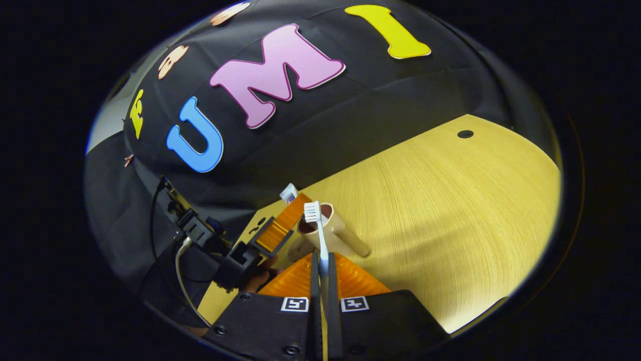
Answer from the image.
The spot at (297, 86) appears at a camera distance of 353 millimetres.
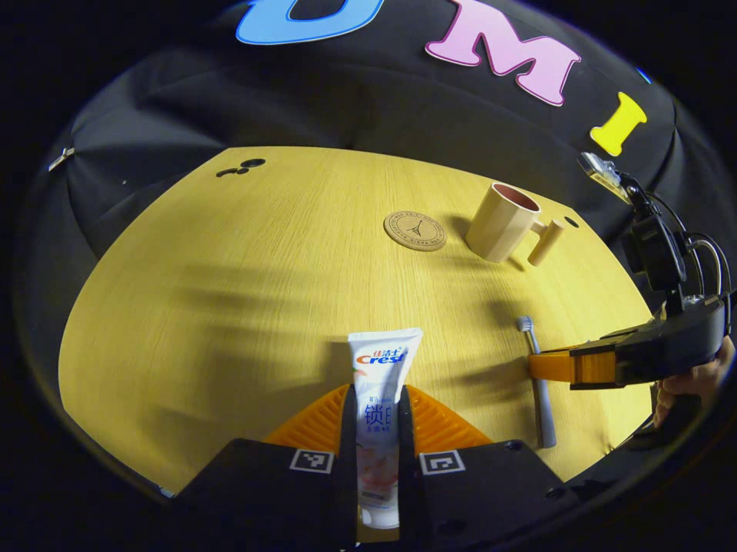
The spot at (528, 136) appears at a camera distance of 411 millimetres.
